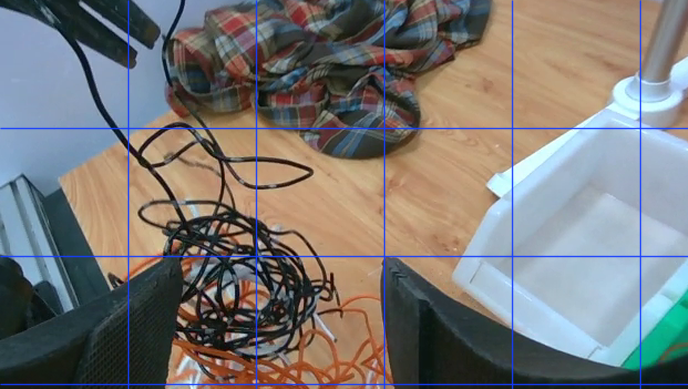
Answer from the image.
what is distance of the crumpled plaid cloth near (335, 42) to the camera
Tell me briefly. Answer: Its depth is about 56.9 centimeters.
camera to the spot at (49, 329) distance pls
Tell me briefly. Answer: About 8.4 centimeters.
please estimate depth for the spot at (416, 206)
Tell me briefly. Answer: I'd say 46.8 centimeters.
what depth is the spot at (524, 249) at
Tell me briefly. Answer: Around 41.6 centimeters.
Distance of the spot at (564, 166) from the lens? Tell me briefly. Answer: Approximately 38.3 centimeters.
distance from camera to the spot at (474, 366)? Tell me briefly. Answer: 7.2 centimeters, roughly.
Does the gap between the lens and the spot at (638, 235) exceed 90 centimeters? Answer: no
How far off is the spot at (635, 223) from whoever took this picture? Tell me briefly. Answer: It's about 41.8 centimeters away.
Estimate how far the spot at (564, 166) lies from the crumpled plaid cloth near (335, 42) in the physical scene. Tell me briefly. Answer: They're about 30.4 centimeters apart.
